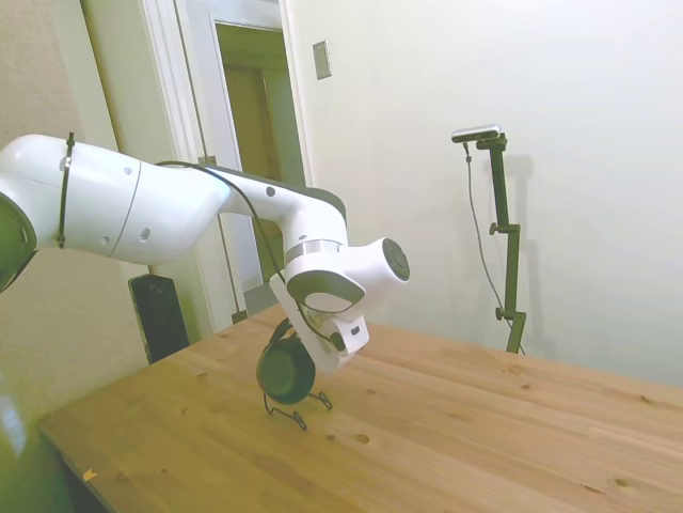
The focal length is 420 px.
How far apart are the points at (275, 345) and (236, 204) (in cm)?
33.6
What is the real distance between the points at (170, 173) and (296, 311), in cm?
35.4
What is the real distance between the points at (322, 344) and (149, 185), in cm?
40.1
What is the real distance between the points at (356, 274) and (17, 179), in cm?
37.6
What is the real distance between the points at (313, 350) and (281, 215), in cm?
25.3
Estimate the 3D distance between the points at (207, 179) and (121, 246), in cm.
12.6
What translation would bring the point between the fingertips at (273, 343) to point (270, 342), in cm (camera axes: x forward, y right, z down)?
-1.4, -0.4, -0.5
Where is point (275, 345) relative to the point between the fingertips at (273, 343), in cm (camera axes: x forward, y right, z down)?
-2.1, 0.7, 0.0
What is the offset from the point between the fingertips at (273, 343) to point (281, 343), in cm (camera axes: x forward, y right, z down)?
-3.2, 1.9, -0.7
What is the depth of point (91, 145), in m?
0.415
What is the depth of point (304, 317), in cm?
72.5
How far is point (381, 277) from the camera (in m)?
0.581
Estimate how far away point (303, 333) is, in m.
0.736
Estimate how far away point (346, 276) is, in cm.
56.6
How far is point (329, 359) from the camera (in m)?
0.712
